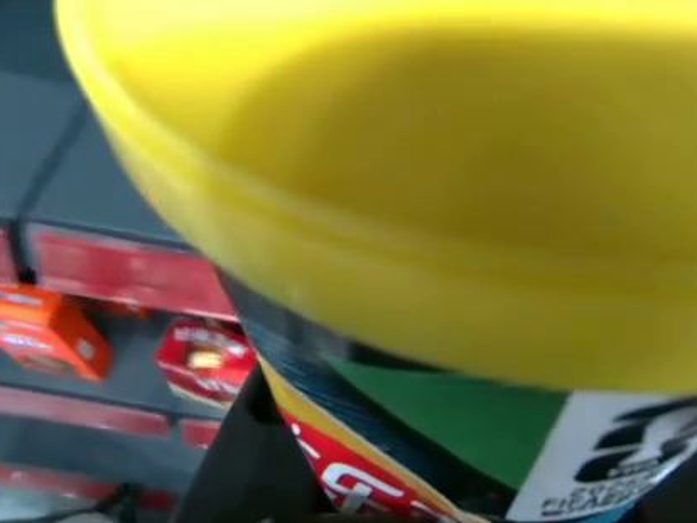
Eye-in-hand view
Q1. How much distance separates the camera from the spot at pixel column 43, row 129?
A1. 0.41 metres

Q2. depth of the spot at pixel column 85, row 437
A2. 0.98 metres

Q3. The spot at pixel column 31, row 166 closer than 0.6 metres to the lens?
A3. Yes

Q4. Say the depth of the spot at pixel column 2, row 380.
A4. 0.74 metres

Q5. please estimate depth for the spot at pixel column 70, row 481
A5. 1.07 metres

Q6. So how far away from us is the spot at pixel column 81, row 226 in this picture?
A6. 0.37 metres

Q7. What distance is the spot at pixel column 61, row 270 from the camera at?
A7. 0.37 metres

